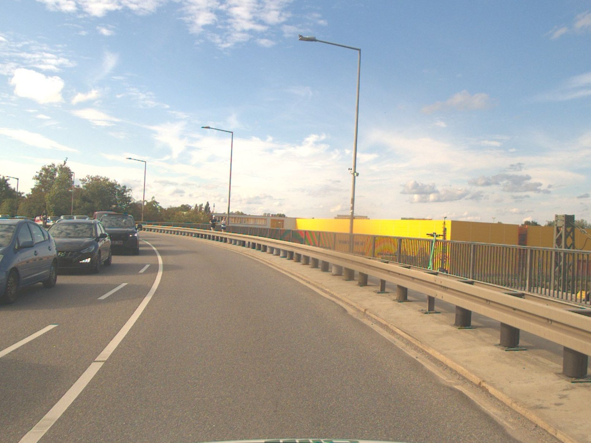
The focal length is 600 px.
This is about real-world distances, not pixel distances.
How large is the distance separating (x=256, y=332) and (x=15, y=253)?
5471 millimetres

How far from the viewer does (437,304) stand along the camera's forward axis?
32.0ft

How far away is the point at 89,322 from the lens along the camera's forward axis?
8.87 meters

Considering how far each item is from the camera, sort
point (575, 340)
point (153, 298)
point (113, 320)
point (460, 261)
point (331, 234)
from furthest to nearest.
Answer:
point (331, 234) > point (460, 261) > point (153, 298) > point (113, 320) > point (575, 340)

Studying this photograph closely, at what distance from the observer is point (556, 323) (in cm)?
552

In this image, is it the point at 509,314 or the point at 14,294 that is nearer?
the point at 509,314

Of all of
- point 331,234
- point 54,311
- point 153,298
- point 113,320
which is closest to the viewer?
point 113,320

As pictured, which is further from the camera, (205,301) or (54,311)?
(205,301)

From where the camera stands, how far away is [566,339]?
17.2 feet

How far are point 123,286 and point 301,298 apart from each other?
14.8 feet

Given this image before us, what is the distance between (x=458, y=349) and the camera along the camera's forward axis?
269 inches

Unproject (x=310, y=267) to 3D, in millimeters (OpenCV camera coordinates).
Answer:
(453, 1359, 18568)

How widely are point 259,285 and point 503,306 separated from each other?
8187 millimetres

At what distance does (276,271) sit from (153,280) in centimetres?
411

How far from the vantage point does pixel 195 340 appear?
24.9 feet

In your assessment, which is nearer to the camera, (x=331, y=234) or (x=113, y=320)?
(x=113, y=320)

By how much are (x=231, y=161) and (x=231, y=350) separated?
143ft

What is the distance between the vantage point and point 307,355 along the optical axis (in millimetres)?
6750

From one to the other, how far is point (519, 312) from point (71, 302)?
8041mm

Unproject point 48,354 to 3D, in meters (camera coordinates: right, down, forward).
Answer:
(-2.79, 1.44, 6.69)

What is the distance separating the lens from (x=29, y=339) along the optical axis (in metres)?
7.41

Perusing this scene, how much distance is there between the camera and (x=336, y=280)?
14.4m

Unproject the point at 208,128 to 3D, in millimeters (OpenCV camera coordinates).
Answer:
(-7205, -7313, 49055)
